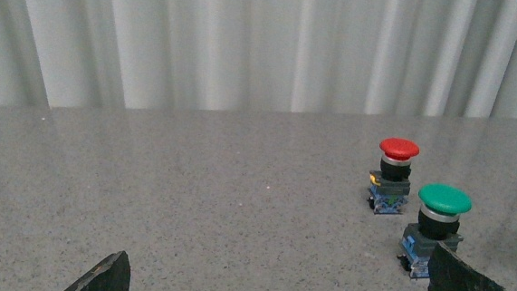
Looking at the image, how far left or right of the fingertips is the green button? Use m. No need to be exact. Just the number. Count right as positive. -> +0.15
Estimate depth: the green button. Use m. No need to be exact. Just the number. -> 0.28
